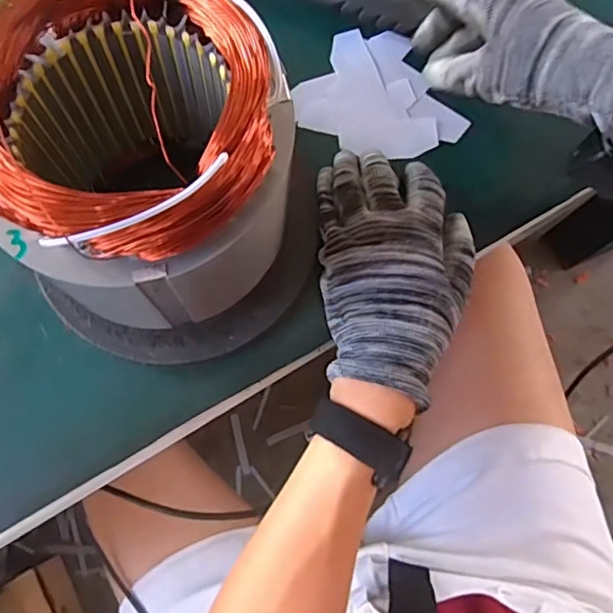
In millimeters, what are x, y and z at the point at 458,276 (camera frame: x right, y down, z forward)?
(94, -20, 376)

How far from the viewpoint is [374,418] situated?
0.341 m

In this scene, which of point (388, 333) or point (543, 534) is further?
point (543, 534)

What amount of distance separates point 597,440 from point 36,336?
1.021 metres

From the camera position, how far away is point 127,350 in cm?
35.7

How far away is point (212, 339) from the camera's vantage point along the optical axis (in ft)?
1.181

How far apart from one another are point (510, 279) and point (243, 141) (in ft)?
1.376

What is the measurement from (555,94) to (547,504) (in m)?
0.336

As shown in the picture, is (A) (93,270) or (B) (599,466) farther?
(B) (599,466)

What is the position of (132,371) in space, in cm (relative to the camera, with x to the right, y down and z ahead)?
(-11.3, 4.1, 36.0)

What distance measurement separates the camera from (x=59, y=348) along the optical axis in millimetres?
366

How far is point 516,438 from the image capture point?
524 millimetres

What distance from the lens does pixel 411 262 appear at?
1.166 feet

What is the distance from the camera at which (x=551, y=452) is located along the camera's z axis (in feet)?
1.721

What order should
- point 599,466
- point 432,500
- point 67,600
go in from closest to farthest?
point 432,500
point 67,600
point 599,466

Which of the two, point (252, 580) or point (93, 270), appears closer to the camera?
point (93, 270)

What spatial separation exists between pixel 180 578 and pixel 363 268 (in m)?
0.338

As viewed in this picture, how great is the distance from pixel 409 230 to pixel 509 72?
0.349 ft

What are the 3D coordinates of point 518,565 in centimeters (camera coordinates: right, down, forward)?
(16.2, 20.1, 49.3)

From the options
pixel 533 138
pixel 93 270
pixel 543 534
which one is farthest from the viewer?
pixel 543 534

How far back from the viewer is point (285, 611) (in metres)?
0.311

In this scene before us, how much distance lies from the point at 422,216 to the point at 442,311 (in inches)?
2.33

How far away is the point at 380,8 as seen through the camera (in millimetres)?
413
